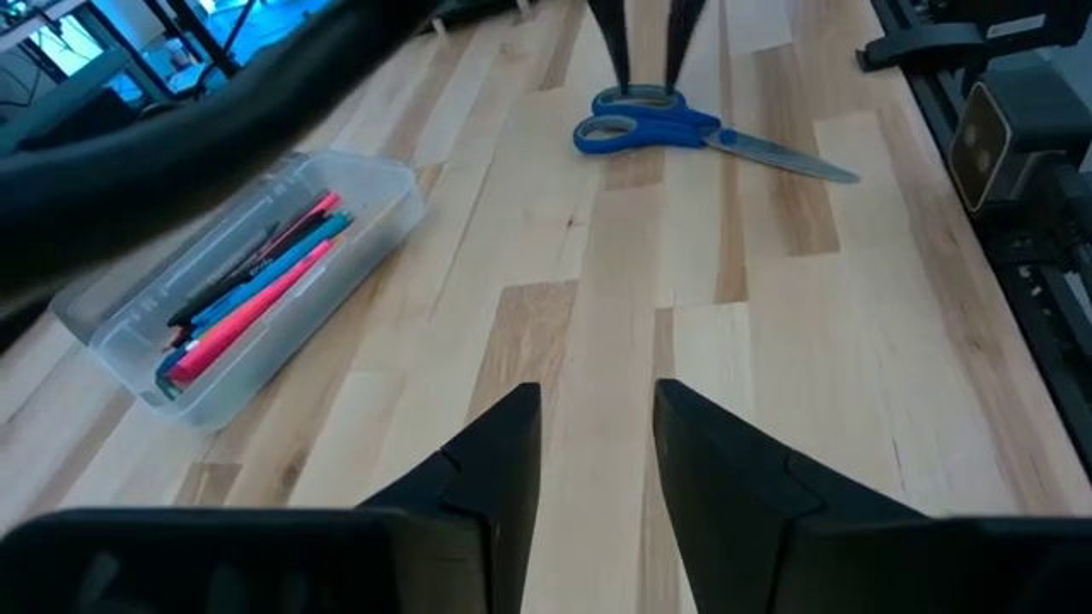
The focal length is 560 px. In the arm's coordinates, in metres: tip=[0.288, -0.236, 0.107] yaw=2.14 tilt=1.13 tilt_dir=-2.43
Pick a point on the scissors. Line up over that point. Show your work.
Scissors: pixel (645, 118)
Going straight down, the gripper lands at: (673, 591)
Error right in the image ≈ 0.026 m, after correcting for the viewing angle (in raw pixels, the point is left of the landing spot)
Error up in the image ≈ 0.285 m
Image right, in the arm's axes = (cos(yaw), sin(yaw)) = (cos(2.14), sin(2.14)) = (-0.539, 0.842)
Image up, in the arm's axes = (-sin(yaw), cos(yaw)) = (-0.842, -0.539)
Move = error right × image right + error up × image up = 0.026 × (-0.539, 0.842) + 0.285 × (-0.842, -0.539) = (-0.254, -0.132) m
Target = tip + move = (0.288, -0.236) + (-0.254, -0.132) = (0.034, -0.368) m
Distance to move = √((-0.254)² + (-0.132)²) = 0.286 m
Lined up before moving (within 0.02 m)? 0.286 ≥ 0.02, so no
